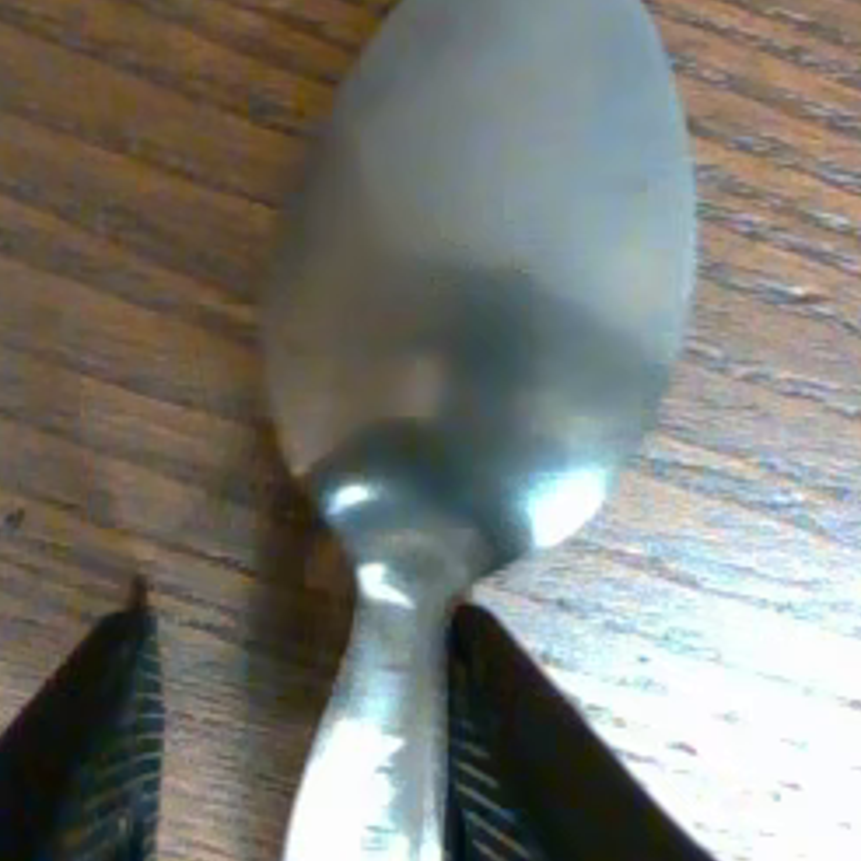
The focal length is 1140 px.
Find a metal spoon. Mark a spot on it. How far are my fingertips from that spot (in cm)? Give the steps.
Where the fingertips would meet: pixel (296, 667), depth ≈ 9.5 cm
Metal spoon: pixel (481, 299), depth ≈ 8.2 cm
Forward = object depth − fingertip depth = 8.2 − 9.5 = -1.3 cm
Right of the fingertips ≈ 1.3 cm
Down from the fingertips ≈ -3.1 cm
Distance = √(forward² + right² + down²) = √((-1.3)² + 1.3² + (-3.1)²) = 3.6 cm
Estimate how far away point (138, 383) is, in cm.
9.0
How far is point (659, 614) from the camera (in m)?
0.10
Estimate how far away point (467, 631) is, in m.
0.09
